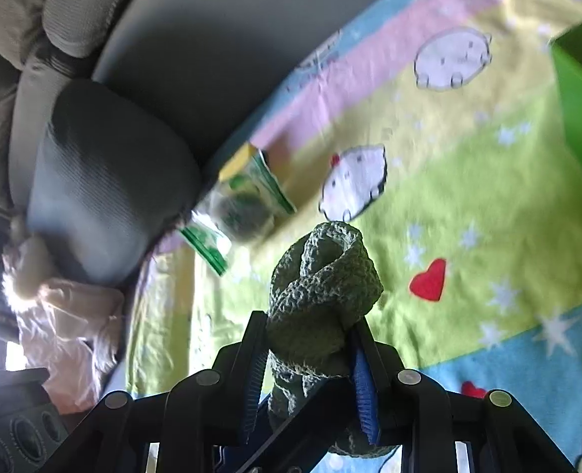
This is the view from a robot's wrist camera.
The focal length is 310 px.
### Which one is more distant from the lens: the spot at pixel (292, 171) or the spot at pixel (149, 384)?
The spot at pixel (149, 384) lies farther out.

### Which is the more distant of the spot at pixel (372, 365) and the spot at pixel (305, 38)?
The spot at pixel (305, 38) is the more distant one.

### how about the spot at pixel (215, 342), is it farther than 5 inches from the camera
Write 1 for yes and 0 for no.
1

### Give me the range from the camera to the spot at pixel (75, 316). (in inches)
Roughly 23.5 inches.

### what depth is the spot at pixel (99, 28) at
(in inches)
Approximately 15.1 inches.

